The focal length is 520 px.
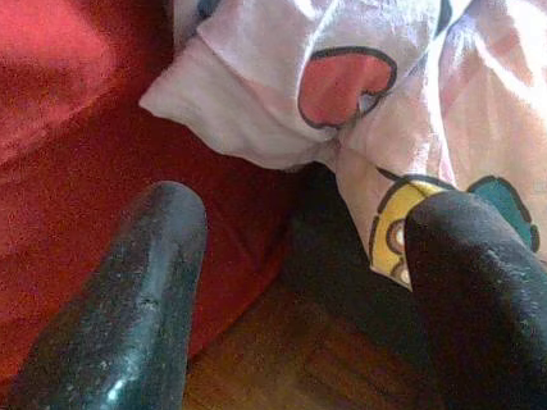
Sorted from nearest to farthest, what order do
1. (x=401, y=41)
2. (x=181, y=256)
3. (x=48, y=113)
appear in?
(x=181, y=256) < (x=48, y=113) < (x=401, y=41)

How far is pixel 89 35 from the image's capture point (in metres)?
0.232

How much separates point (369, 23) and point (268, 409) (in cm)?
49.4

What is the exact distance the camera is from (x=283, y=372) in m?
0.642

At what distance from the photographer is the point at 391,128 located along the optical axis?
298mm

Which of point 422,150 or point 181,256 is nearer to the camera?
point 181,256

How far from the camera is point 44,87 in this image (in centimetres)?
22.5

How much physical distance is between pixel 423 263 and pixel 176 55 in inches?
9.00

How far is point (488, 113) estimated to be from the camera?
0.285 m

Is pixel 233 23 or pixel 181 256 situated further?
pixel 233 23

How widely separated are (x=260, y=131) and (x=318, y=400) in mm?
434

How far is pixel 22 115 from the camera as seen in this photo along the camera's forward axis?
225mm

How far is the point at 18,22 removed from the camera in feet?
0.630

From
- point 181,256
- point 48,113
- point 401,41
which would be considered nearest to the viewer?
point 181,256

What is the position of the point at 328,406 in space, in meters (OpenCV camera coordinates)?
(0.065, 0.242, 0.627)

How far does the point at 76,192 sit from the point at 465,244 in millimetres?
259

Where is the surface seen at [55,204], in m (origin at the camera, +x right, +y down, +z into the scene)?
(-0.123, 0.000, 0.289)

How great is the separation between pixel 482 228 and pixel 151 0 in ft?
0.744

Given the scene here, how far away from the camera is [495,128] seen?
0.284 metres

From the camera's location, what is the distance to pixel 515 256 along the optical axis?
0.244 ft

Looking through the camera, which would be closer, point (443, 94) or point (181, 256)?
point (181, 256)

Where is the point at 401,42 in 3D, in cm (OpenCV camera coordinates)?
(6.8, -8.7, 27.4)

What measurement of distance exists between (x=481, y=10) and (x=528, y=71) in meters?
0.046
